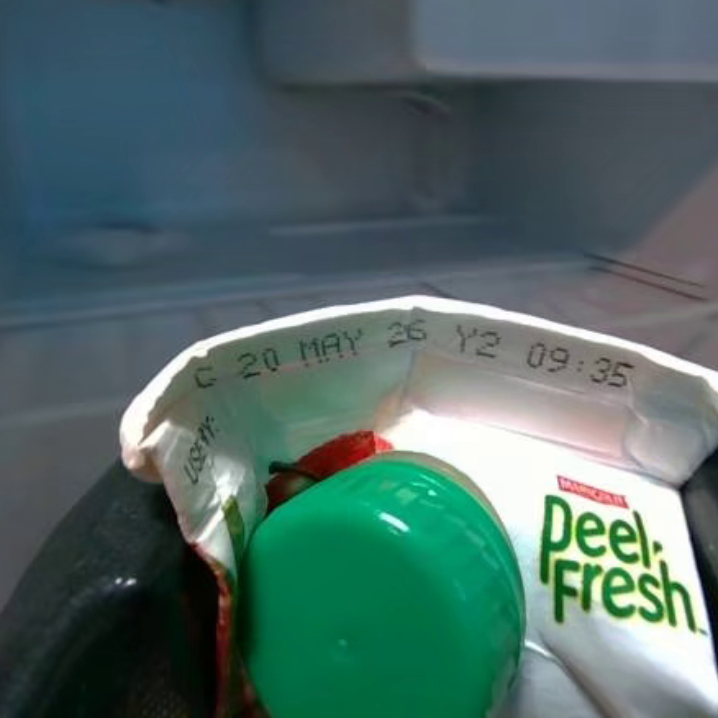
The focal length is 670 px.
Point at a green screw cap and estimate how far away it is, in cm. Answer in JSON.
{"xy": [423, 536], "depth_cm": 6.1}
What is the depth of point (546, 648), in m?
0.067
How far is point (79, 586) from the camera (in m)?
0.058
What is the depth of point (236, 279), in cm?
35.7
